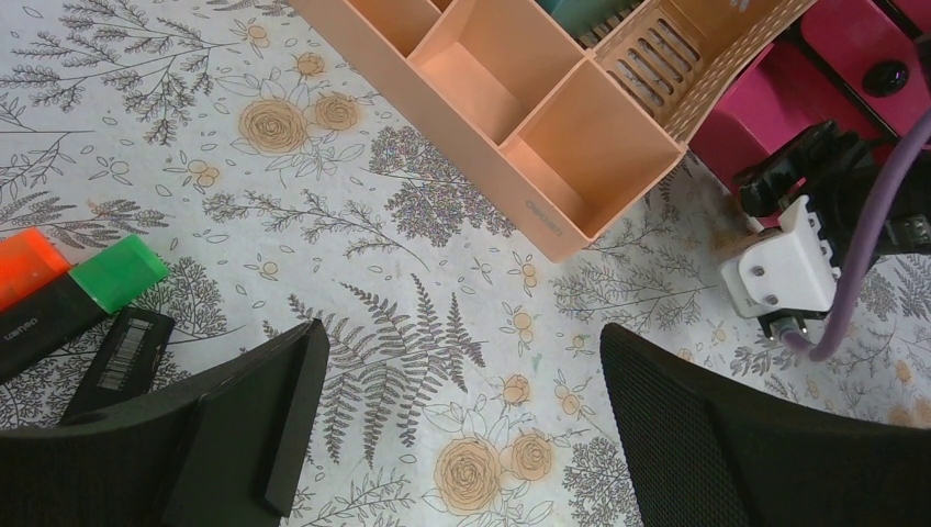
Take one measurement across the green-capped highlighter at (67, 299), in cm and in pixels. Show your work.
Real size ≈ 2.6 cm
Edges: (55, 280), (86, 329)
Size in the image = √((86 - 55)² + (329 - 280)²) = 58 px
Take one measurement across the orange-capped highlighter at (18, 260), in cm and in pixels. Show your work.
Real size ≈ 2.5 cm
Edges: (5, 240), (36, 289)
Size in the image = √((36 - 5)² + (289 - 240)²) = 58 px
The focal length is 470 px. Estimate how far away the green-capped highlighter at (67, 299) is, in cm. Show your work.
Depth = focal length · real size / size in the image = 470 · 2.6 / 58 = 21.1 cm
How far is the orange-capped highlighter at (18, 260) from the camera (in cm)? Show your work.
Depth = focal length · real size / size in the image = 470 · 2.5 / 58 = 20.3 cm
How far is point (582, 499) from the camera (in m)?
0.282
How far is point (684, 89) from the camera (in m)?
0.447
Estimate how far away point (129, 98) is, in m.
0.264
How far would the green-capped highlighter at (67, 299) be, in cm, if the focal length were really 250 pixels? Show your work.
Depth = focal length · real size / size in the image = 250 · 2.6 / 58 = 11.2 cm
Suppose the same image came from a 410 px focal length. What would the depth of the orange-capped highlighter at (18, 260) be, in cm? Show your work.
Depth = focal length · real size / size in the image = 410 · 2.5 / 58 = 17.7 cm
